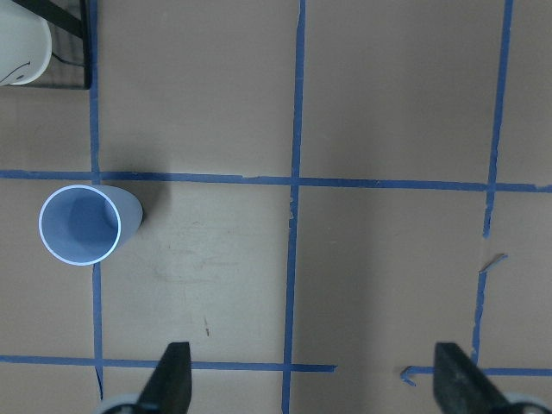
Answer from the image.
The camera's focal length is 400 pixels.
distance from camera to point (x=405, y=267): 49.8cm
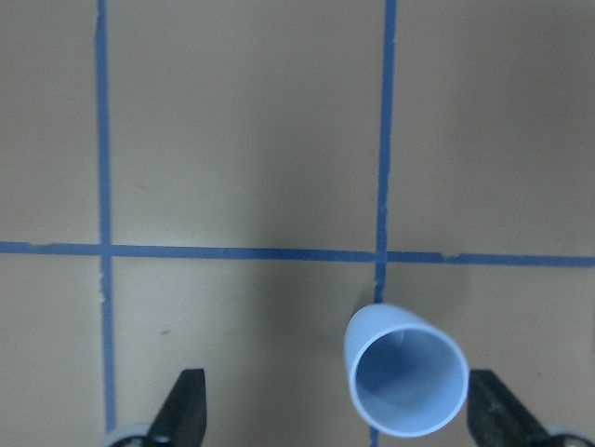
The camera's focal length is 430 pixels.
distance from camera to point (x=281, y=196): 37.5cm
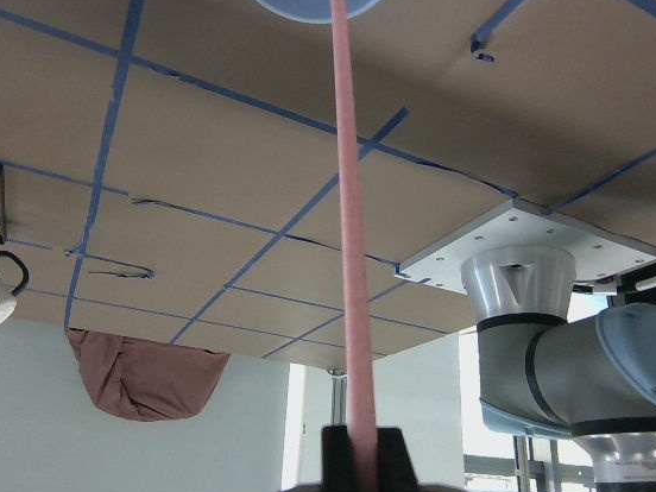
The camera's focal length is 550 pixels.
distance from camera to point (x=412, y=319): 105.6cm
